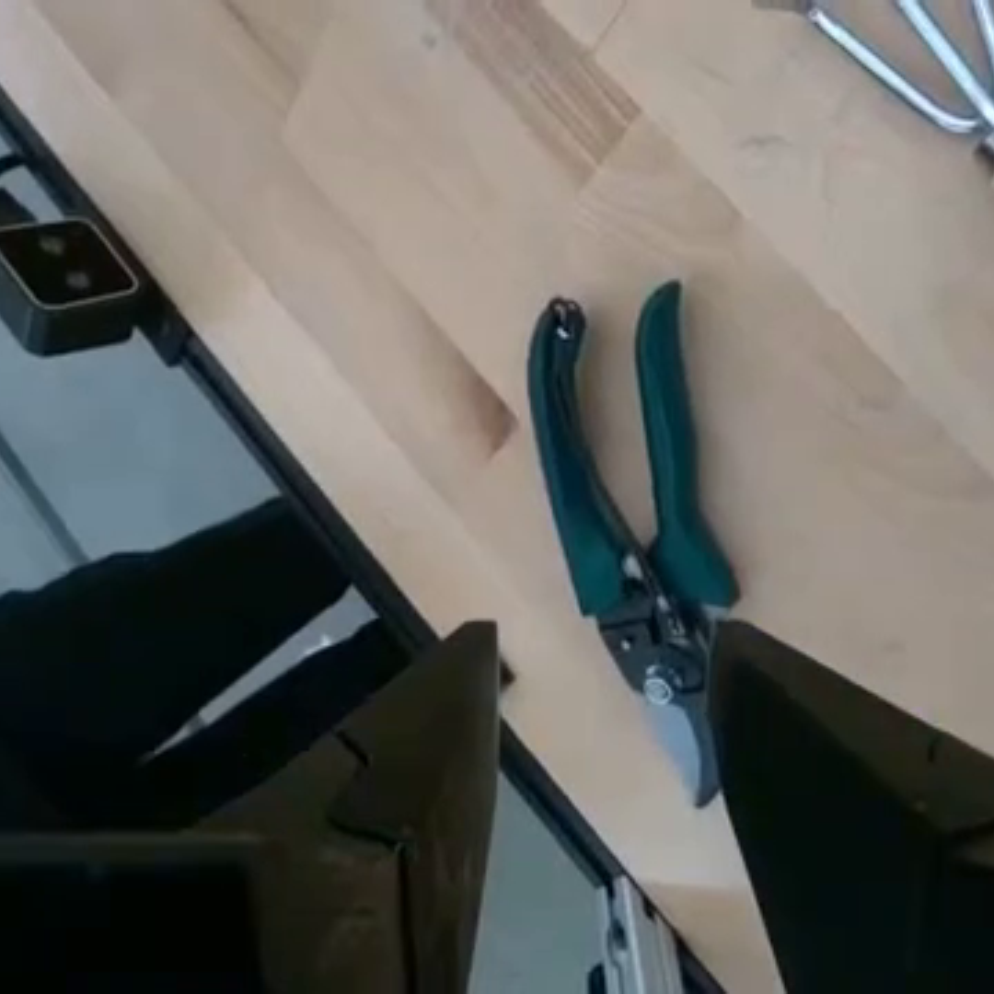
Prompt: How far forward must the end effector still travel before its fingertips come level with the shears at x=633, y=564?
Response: Approximately 0.143 m.

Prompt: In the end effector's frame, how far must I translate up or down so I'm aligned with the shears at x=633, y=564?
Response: Down: 0.053 m.

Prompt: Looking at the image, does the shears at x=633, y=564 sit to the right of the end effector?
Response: yes

